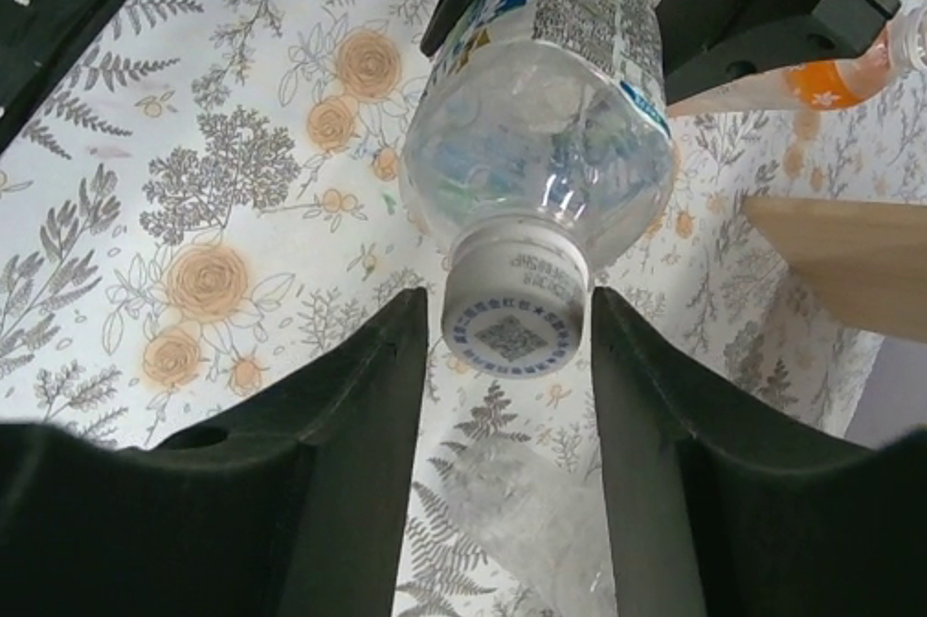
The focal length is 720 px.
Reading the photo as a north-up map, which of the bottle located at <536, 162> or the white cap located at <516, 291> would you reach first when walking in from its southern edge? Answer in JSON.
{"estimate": "the white cap"}
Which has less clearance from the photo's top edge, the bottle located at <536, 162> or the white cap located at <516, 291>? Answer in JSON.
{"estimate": "the bottle"}
